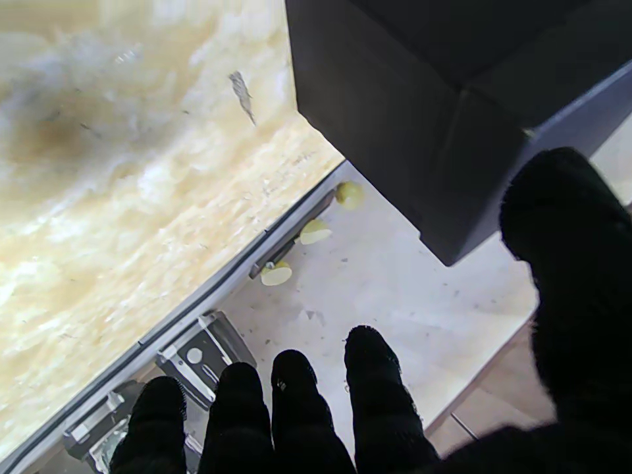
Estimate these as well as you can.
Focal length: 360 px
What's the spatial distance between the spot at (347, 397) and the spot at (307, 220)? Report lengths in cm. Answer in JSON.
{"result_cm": 25.3}
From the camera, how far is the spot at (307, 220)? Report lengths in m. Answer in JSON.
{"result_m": 0.546}
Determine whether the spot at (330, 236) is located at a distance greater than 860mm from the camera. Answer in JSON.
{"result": false}
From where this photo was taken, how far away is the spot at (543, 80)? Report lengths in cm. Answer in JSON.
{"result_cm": 13.6}
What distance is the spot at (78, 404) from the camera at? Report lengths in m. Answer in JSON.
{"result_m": 0.474}
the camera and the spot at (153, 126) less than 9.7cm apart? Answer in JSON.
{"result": false}
